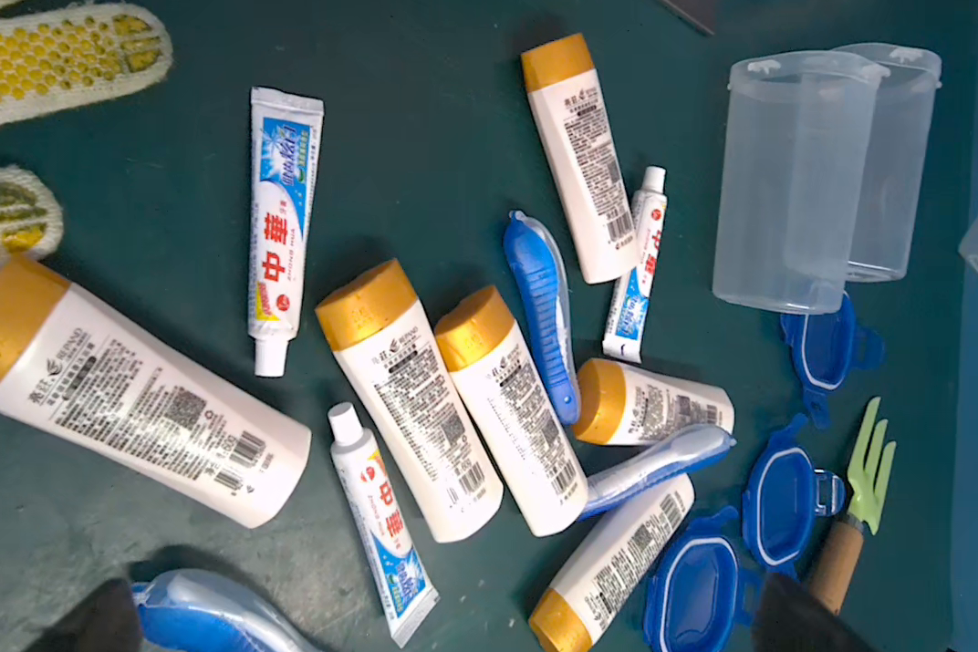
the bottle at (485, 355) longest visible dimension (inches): 4.8
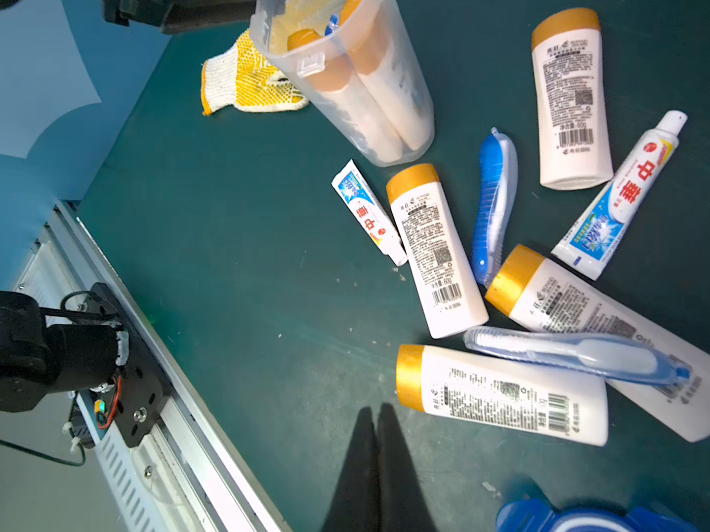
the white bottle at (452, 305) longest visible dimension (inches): 4.7
